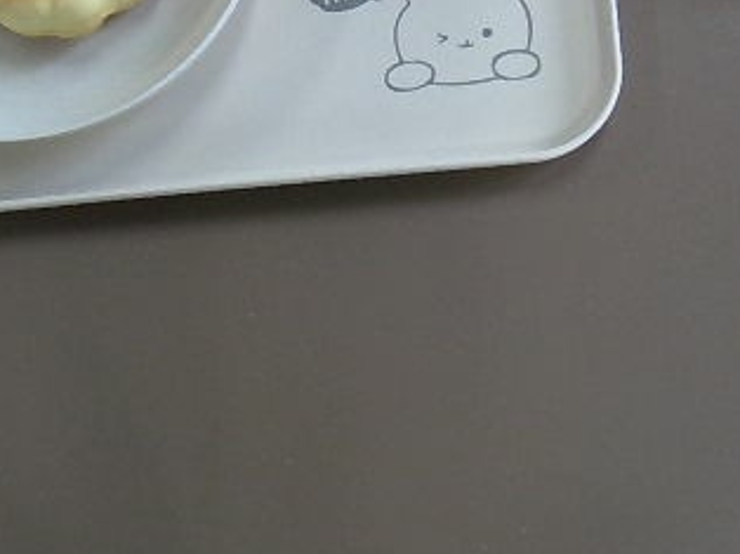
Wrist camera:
Prompt: Compute the depth of the point at 507,86 in camera coordinates. In mm, please.
Response: 420 mm

Prompt: Distance from the point at 210,109 to the point at 8,170 (mm)?
Response: 85 mm

Prompt: distance from camera to the point at 22,208 (mm)?
Response: 428 mm

Prompt: Guess how far the point at 8,170 is from the lens. In mm, please.
Response: 440 mm

Prompt: Would you say the point at 213,267 sits under 200 mm away from the camera? Reply YES or NO.
Response: NO

Prompt: I need to know if the point at 210,109 is closer than 700 mm to the camera. Reply YES or NO.
Response: YES

